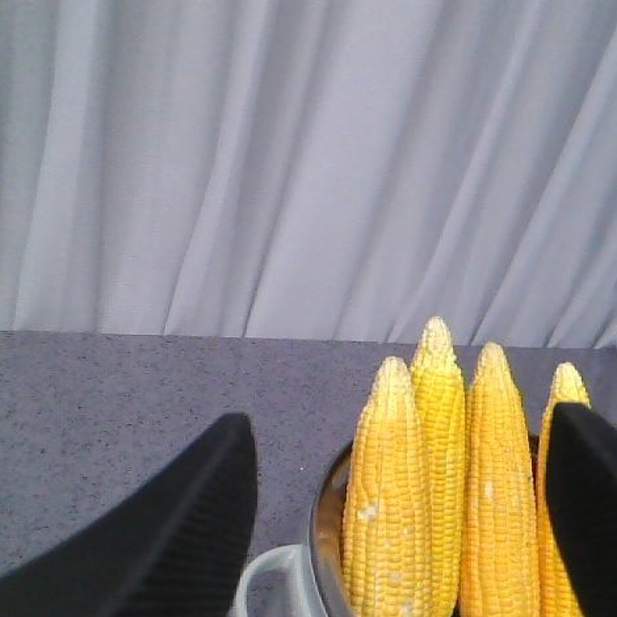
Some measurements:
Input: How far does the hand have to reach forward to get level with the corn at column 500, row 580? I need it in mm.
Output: 194 millimeters
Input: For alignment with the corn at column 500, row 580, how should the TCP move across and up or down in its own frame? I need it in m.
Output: 0.062 meters right, then 0.231 meters down
